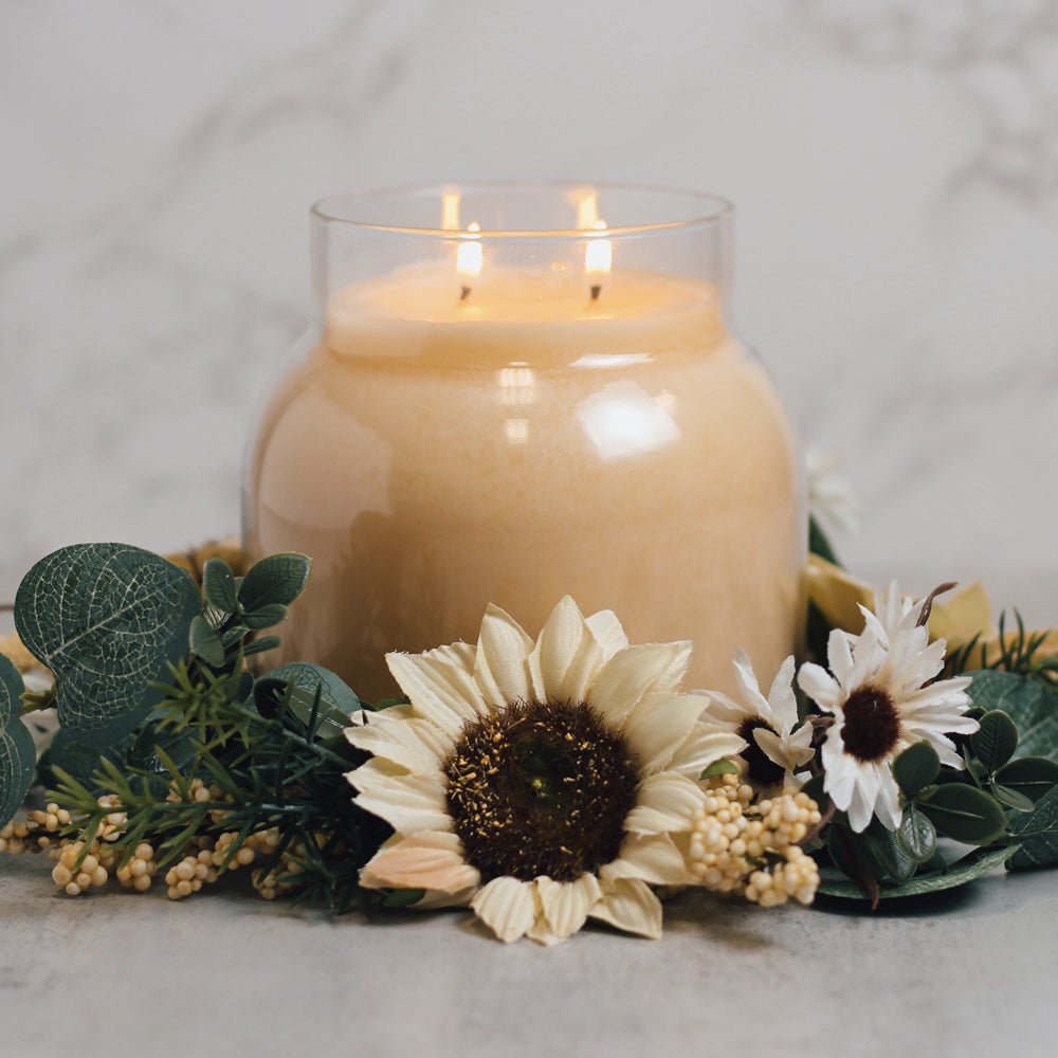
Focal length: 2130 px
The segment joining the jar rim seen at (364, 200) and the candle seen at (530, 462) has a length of 11.5 cm.
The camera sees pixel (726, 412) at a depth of 50.6 cm.
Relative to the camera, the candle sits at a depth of 48.1 cm.
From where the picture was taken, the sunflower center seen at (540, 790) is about 45.9 cm away.
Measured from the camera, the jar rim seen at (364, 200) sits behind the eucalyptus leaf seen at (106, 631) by 8.8 cm.
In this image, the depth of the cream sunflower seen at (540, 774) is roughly 46.1 cm.
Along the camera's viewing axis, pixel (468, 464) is 48.1 cm out.
